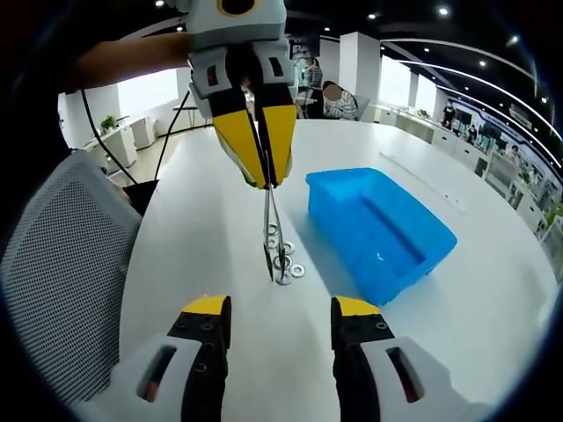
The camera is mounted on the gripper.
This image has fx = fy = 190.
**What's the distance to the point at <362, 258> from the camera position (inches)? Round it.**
6 inches

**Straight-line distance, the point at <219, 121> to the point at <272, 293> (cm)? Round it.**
14 centimeters

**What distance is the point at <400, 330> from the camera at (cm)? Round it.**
12 centimeters

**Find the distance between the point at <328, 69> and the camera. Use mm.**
3247 millimeters

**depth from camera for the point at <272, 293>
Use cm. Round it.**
16 centimeters

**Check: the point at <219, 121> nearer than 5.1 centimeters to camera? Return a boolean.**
false

